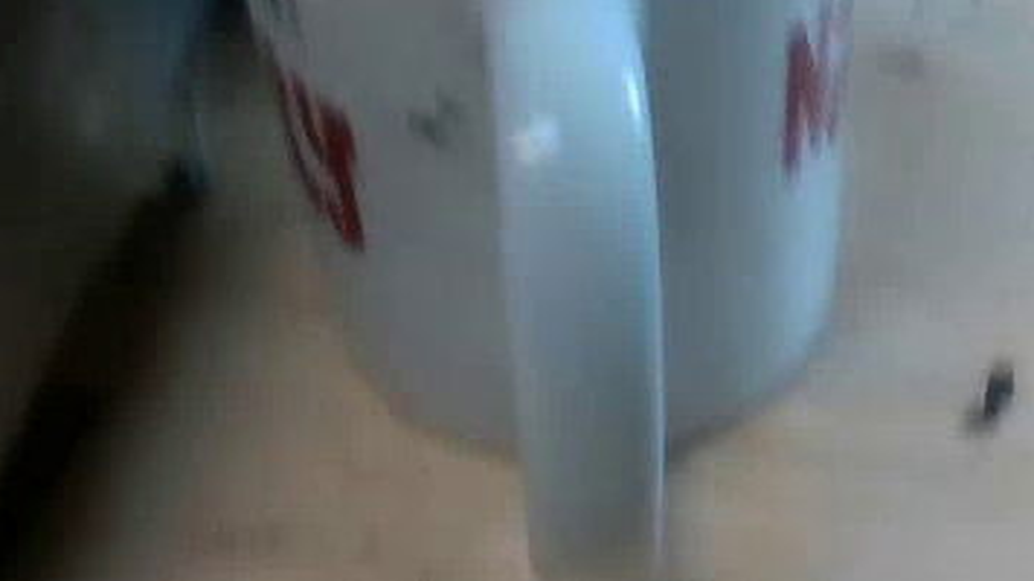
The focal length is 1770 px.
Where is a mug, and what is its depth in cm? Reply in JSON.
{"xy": [521, 158], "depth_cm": 17.7}
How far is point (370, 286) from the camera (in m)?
0.238
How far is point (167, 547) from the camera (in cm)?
25.4
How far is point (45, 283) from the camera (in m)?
0.247
